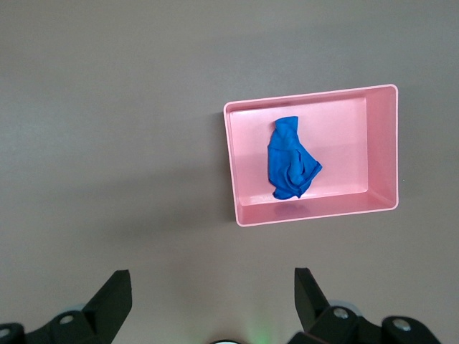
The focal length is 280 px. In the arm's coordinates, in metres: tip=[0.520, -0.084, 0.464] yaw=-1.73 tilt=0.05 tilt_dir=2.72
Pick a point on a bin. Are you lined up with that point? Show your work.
Bin: at (233, 172)
Spot straight below the gripper: (227, 164)
Offset right in the picture ≈ 0.013 m
Offset up in the picture ≈ -0.007 m
Picture right, in the arm's axes = (cos(yaw), sin(yaw)) = (cos(-1.73), sin(-1.73)) = (-0.159, -0.987)
Picture up, in the arm's axes = (-sin(yaw), cos(yaw)) = (0.987, -0.159)
Move = offset right × picture right + offset up × picture up = 0.013 × (-0.159, -0.987) + (-0.007) × (0.987, -0.159) = (-0.009, -0.012) m
New position = tip + move = (0.520, -0.084) + (-0.009, -0.012) = (0.511, -0.096) m
Distance to move = √((-0.009)² + (-0.012)²) = 0.015 m
Lined up (within 0.02 m)? 0.015 < 0.02, so yes
